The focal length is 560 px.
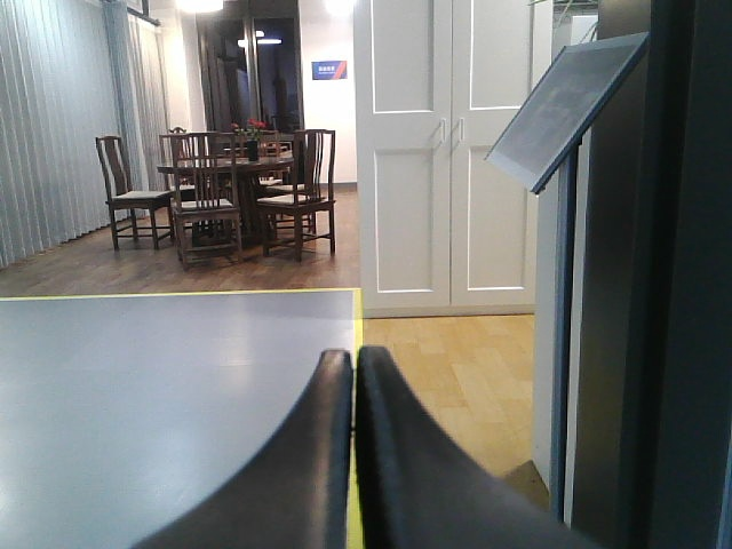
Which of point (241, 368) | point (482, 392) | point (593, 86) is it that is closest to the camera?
point (593, 86)

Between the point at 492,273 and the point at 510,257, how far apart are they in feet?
0.380

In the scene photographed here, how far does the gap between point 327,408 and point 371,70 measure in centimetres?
258.5

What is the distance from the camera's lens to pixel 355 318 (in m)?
2.838

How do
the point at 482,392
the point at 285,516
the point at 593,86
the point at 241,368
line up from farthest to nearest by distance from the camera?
the point at 482,392 > the point at 241,368 > the point at 593,86 > the point at 285,516

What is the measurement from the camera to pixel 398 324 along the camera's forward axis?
2699 millimetres

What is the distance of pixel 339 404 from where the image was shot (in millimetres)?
92

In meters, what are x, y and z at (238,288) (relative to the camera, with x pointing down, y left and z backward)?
(0.204, 0.695, -3.487)

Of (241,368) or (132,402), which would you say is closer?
(241,368)

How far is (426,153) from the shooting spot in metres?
2.600

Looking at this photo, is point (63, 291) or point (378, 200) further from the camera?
point (63, 291)

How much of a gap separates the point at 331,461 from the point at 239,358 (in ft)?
5.035

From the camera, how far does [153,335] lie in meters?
1.747

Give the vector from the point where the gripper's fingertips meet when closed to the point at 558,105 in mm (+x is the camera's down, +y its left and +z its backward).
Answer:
(-223, -267, -600)

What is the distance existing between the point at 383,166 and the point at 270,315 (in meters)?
0.870

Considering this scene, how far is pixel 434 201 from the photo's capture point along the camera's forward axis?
2654mm

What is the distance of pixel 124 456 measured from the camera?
185.9 centimetres

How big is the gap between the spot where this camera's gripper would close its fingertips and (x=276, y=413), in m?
1.970

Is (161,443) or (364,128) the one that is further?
(364,128)

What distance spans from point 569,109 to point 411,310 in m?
2.135

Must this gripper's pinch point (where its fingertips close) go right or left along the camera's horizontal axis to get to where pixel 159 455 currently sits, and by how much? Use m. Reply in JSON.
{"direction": "left", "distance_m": 0.487}

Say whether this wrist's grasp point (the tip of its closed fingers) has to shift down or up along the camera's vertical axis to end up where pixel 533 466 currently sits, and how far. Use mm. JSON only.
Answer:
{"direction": "down", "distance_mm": 581}

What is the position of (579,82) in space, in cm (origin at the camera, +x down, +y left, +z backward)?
(-21.3, -28.1, -69.1)

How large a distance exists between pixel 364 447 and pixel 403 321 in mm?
2654

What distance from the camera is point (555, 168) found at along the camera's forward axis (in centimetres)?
63.4

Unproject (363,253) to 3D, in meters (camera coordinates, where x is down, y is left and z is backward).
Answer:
(-0.012, -0.062, -2.730)

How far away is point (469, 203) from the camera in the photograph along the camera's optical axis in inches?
104.10
